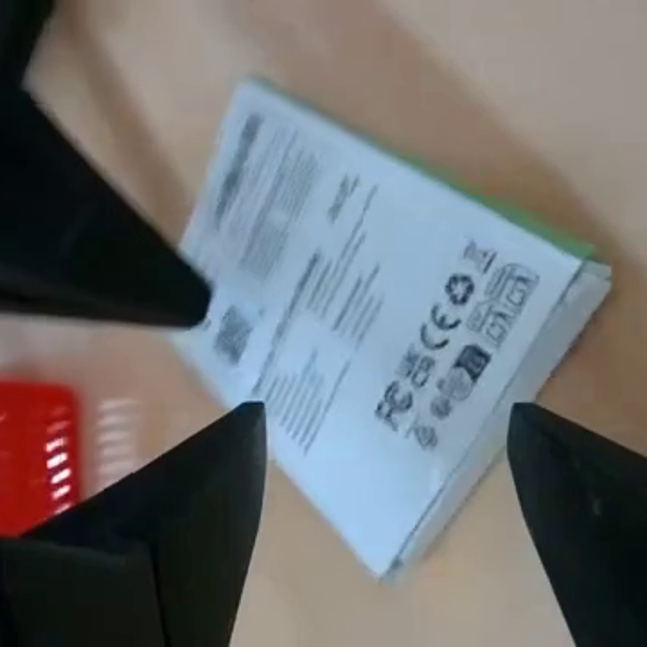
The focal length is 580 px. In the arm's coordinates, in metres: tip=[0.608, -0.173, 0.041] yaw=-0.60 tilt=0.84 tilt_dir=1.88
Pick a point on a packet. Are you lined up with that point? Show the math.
Packet: pixel (371, 342)
Going straight down, the gripper lands at: (477, 425)
Offset right in the picture ≈ -0.028 m
Offset up in the picture ≈ 0.021 m
Picture right, in the arm's axes = (cos(yaw), sin(yaw)) = (cos(-0.60), sin(-0.60)) = (0.825, -0.565)
Picture up, in the arm's axes = (-sin(yaw), cos(yaw)) = (0.565, 0.825)
Move = offset right × picture right + offset up × picture up = -0.028 × (0.825, -0.565) + 0.021 × (0.565, 0.825) = (-0.011, 0.033) m
Target = tip + move = (0.608, -0.173) + (-0.011, 0.033) = (0.597, -0.140) m
Distance to move = √((-0.011)² + 0.033²) = 0.035 m
Lined up (within 0.02 m)? 0.035 ≥ 0.02, so no
